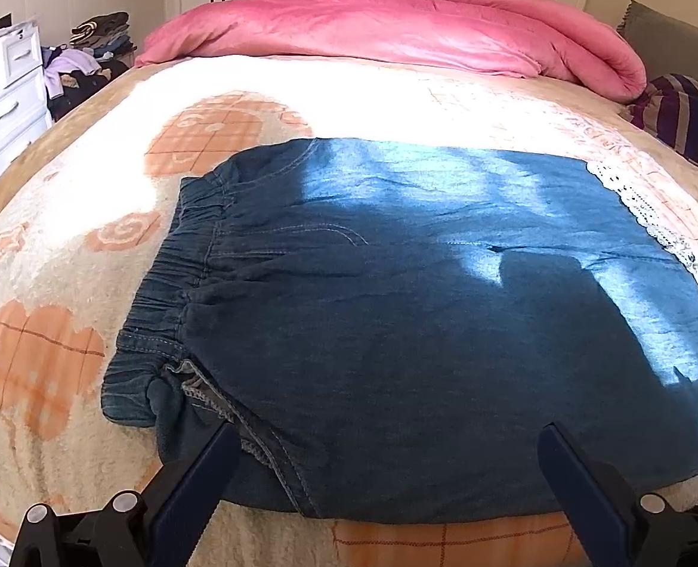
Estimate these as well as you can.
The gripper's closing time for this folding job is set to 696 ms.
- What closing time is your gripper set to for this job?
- My gripper's closing time is set to 696 ms.
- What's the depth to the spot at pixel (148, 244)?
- 247 mm
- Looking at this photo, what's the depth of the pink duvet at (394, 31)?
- 703 mm
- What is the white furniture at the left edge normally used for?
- Drawers like those are normally used for storing clothes and other belongings.
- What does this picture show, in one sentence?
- It shows a blue denim garment laid out on a patterned bed, with my gripper's fingers at the bottom of the view.
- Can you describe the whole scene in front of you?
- A blue denim garment with a gathered elastic waistband and white lacy trim at the far end lies flat on a bed, between the two dark fingers of my gripper. The bed has a cream cover with orange patterned shapes, and a bunched pink cover lies across the back. Sunlight falls over part of the bed, and white drawers and a pile of clothes are visible at the left.
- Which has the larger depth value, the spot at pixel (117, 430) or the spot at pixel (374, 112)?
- the spot at pixel (374, 112)
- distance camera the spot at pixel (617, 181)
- 392 mm
